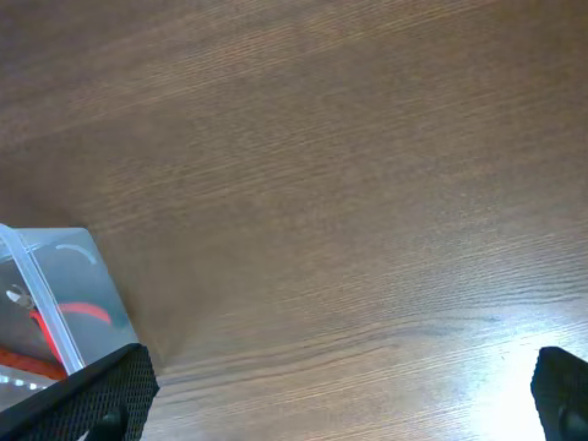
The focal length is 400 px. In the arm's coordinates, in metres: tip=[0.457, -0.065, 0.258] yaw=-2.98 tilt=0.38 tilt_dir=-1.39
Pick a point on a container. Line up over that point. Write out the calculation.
Container: pixel (31, 281)
Where the gripper would land: (343, 243)
Offset right in the image ~ -0.213 m
Offset up in the image ~ -0.017 m
Image right, in the arm's axes = (cos(yaw), sin(yaw)) = (cos(-2.98), sin(-2.98)) = (-0.987, -0.161)
Image up, in the arm's axes = (-sin(yaw), cos(yaw)) = (0.161, -0.987)
Move = offset right * image right + offset up * image up = -0.213 * (-0.987, -0.161) + (-0.017) * (0.161, -0.987) = (0.207, 0.051) m
Target = tip + move = (0.457, -0.065) + (0.207, 0.051) = (0.664, -0.014) m
Length of the move = sqrt(0.207**2 + 0.051**2) = 0.213 m
Lined up already (within 0.02 m)? 0.213 >= 0.02, so no
